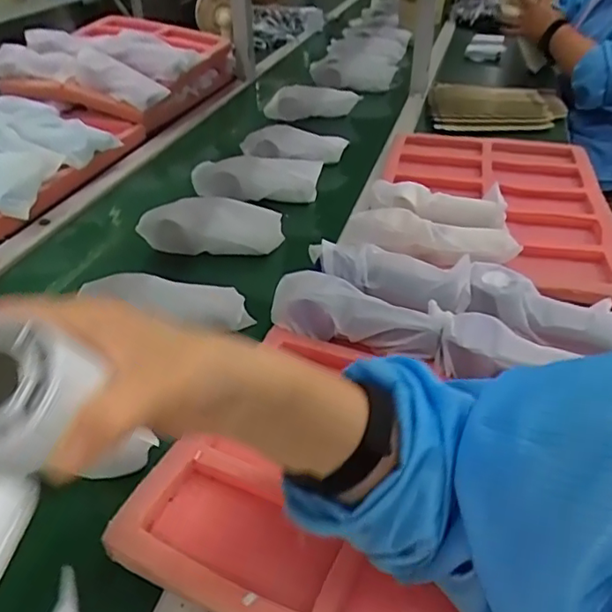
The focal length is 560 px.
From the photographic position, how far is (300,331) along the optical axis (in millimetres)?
578

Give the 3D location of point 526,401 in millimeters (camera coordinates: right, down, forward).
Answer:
(126, 54, 320)

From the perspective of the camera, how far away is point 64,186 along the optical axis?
2.878 feet

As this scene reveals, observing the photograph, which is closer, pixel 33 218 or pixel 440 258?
pixel 440 258

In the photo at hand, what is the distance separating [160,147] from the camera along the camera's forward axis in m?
1.09

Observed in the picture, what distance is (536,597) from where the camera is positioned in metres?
0.27

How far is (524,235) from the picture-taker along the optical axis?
766mm

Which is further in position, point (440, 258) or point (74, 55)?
point (74, 55)

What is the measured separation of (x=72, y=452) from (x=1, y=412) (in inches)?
1.17

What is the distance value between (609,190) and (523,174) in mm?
621

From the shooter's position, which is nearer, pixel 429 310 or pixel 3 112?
pixel 429 310

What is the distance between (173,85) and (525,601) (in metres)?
1.07

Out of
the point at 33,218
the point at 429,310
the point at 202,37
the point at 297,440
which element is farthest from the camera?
the point at 202,37

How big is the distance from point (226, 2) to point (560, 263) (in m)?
0.92

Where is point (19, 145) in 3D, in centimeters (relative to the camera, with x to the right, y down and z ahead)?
(-42.5, -23.8, 83.7)

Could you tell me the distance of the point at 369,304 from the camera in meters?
0.55

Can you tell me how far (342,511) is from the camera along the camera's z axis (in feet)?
1.11

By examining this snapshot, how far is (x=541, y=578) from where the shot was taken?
0.27m

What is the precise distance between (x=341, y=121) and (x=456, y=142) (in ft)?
0.78

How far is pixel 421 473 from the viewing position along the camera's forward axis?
0.33 m

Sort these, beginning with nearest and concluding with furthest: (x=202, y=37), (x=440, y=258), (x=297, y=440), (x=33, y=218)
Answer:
(x=297, y=440)
(x=440, y=258)
(x=33, y=218)
(x=202, y=37)

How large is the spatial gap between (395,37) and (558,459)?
1.37m

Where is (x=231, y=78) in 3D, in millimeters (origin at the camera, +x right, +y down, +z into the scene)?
(-173, -526, 1306)
